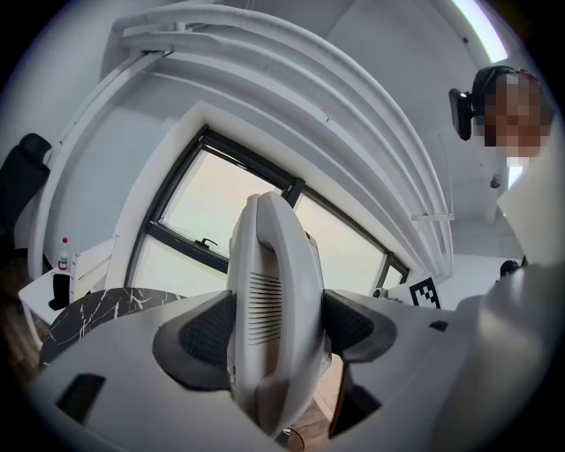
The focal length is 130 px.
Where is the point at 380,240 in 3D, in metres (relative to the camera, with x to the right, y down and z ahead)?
(1.277, 0.185, 1.473)

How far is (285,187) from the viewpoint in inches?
42.48

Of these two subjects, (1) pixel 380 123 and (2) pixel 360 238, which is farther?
(2) pixel 360 238

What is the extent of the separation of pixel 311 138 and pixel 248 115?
462mm

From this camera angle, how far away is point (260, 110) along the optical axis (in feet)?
2.426

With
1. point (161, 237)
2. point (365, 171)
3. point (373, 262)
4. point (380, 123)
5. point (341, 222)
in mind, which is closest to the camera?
point (380, 123)

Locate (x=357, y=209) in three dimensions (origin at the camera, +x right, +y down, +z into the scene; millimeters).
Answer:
(698, -151, 1113)

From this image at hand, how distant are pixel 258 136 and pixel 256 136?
16 millimetres

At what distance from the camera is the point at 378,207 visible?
1096 mm

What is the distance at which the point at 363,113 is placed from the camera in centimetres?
54.2

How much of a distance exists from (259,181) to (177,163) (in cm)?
66.2

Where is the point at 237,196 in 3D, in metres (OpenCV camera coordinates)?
(-0.348, -0.239, 1.026)

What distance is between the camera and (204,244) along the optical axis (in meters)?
0.936

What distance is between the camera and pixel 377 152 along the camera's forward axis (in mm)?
689

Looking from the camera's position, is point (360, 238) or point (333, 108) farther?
point (360, 238)

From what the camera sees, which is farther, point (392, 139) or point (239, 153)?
point (239, 153)

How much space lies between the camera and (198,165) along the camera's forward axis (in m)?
0.926

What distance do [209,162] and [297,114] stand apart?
0.767 meters

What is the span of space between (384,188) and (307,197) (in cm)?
71.2

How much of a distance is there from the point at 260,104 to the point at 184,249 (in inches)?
45.91

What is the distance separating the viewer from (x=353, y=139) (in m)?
0.696

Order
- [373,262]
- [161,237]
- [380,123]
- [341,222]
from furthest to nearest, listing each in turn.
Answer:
[373,262] → [341,222] → [161,237] → [380,123]

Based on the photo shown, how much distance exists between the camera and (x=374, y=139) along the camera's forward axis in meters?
0.628
